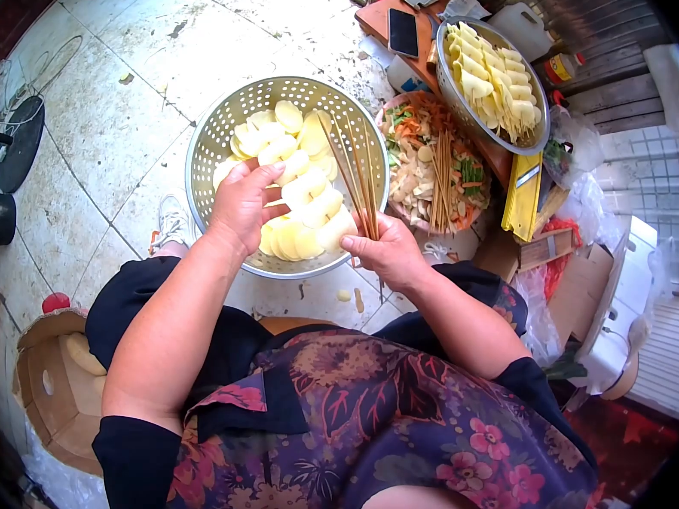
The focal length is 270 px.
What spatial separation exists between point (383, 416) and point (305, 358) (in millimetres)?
108

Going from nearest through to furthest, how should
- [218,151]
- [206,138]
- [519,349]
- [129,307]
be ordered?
[129,307] → [519,349] → [206,138] → [218,151]

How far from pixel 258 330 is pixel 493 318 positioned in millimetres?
378

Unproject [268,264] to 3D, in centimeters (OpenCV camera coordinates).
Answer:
(-11.7, 1.7, 42.9)

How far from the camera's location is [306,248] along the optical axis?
0.46 metres

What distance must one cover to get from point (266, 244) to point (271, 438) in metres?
0.33

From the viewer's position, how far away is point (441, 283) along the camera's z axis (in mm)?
314

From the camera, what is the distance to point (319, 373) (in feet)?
0.82

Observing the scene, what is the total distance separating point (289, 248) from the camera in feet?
1.46

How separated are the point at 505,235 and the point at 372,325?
523mm

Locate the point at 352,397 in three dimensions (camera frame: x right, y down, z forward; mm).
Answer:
(14, 134, 222)

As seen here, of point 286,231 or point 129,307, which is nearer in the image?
point 129,307

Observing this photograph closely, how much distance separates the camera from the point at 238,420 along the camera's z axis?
17.8 centimetres

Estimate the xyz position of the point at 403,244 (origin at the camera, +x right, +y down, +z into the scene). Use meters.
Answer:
(0.075, -0.011, 0.304)

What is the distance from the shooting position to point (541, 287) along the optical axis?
0.72m

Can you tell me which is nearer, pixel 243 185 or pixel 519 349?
pixel 243 185

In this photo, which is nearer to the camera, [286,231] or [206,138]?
[206,138]

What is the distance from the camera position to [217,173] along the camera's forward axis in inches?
15.76

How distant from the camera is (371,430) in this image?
19.8cm

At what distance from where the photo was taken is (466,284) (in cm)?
42.0

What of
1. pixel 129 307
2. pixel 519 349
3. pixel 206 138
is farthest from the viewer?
pixel 206 138

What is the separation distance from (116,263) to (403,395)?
82.5 centimetres

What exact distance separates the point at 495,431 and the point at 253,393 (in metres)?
0.21
